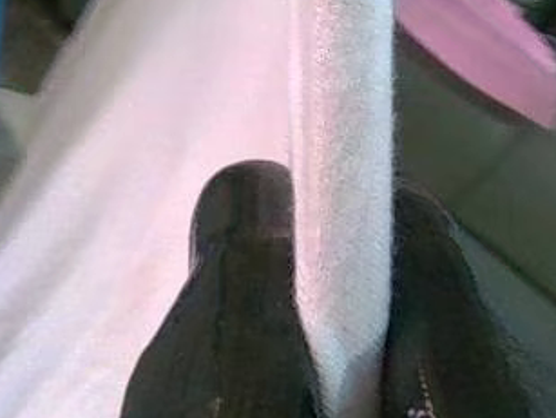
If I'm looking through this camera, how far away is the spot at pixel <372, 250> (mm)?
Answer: 65 mm
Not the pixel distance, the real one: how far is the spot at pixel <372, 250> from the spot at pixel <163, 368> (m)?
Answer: 0.021 m
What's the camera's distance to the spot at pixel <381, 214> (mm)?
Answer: 65 mm
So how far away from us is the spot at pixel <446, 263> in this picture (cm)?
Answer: 7.0 cm
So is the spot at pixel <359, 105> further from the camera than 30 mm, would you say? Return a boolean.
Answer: True
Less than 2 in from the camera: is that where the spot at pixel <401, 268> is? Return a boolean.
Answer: False
